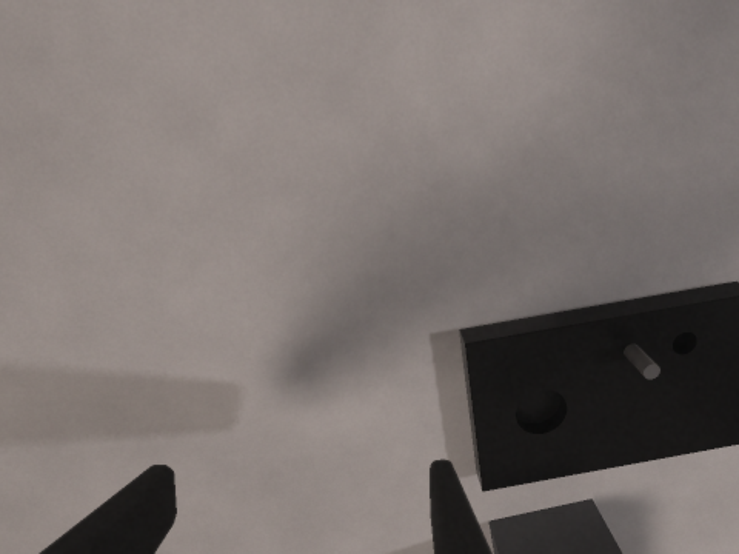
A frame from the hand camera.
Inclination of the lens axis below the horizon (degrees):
69
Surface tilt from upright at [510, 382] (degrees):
90
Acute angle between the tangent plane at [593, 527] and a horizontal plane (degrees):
90
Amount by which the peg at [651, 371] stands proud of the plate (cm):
1.4
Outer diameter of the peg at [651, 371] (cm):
0.6
